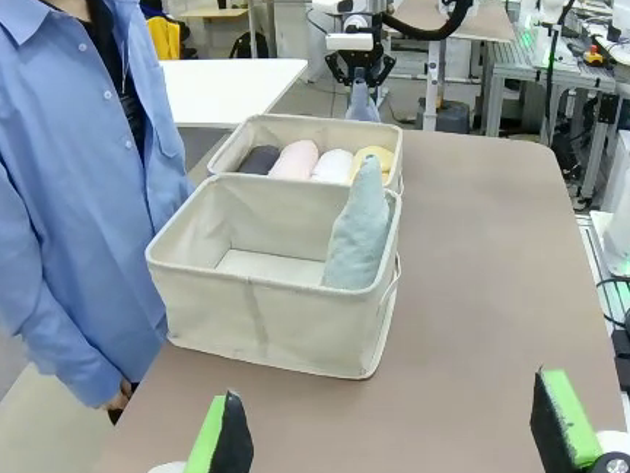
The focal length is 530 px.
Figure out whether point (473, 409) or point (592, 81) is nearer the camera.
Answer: point (473, 409)
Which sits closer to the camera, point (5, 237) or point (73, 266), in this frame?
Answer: point (5, 237)
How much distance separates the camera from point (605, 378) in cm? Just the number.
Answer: 58.7
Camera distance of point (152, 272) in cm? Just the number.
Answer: 59.7
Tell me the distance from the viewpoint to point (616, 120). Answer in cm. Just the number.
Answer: 222.0
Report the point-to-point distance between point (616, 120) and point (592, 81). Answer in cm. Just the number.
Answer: 37.3
